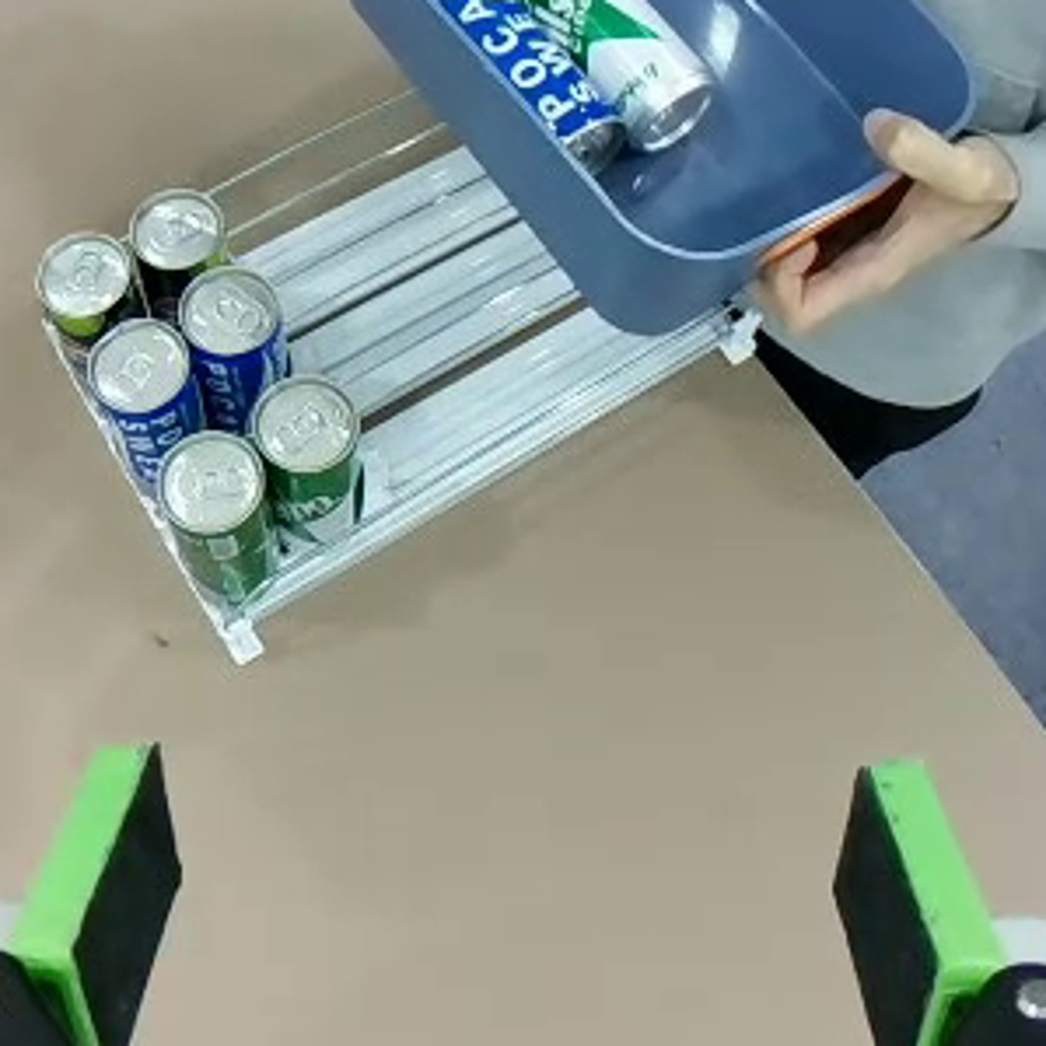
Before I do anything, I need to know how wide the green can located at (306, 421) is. 44 millimeters or so.
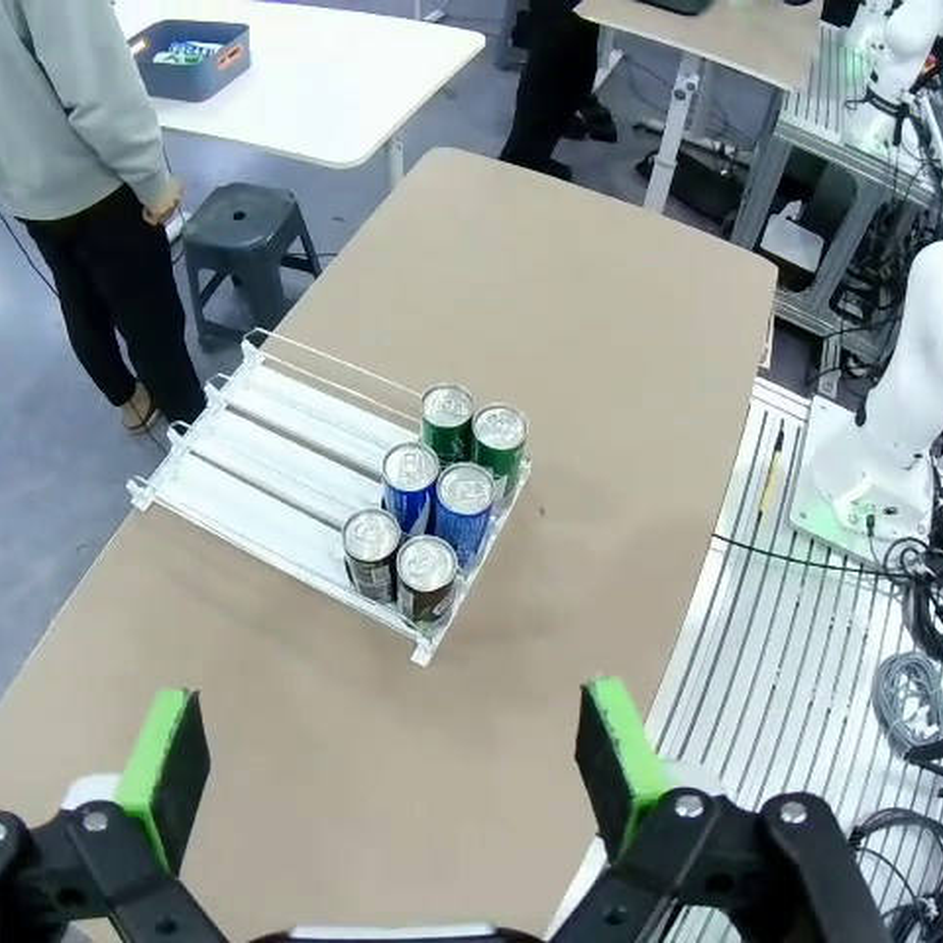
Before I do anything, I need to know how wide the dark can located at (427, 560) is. 46 millimeters or so.
